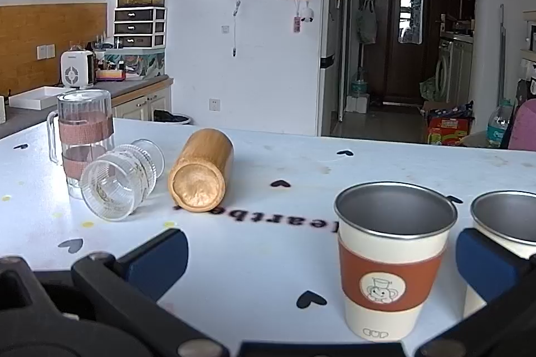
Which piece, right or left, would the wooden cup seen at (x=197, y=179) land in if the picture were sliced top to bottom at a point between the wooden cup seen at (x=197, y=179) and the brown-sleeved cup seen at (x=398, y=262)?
left
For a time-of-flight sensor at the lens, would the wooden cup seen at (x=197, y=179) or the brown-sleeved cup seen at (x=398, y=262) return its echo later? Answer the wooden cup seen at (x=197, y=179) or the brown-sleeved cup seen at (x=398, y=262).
the wooden cup
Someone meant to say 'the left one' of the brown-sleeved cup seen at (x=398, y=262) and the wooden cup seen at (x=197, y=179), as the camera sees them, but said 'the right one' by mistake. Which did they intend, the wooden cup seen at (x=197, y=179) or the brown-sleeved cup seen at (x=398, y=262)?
the wooden cup
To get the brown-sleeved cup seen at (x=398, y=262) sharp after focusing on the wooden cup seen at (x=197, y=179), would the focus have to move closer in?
yes
